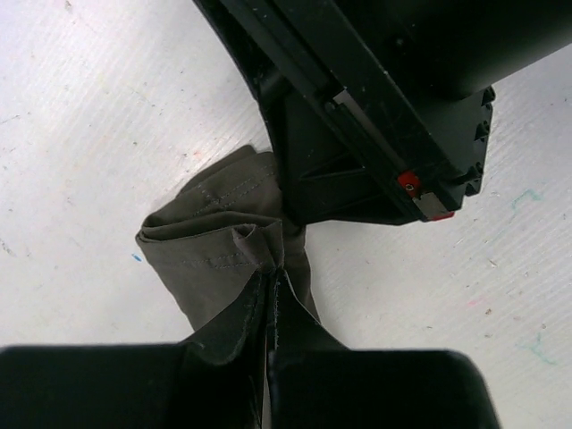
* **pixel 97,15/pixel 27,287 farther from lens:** Pixel 27,287
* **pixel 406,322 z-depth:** 201 mm
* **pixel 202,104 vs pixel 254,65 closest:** Pixel 254,65
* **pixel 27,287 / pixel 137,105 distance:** 140 mm
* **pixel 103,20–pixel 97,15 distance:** 3 mm
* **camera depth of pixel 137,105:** 181 mm
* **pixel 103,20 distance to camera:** 171 mm
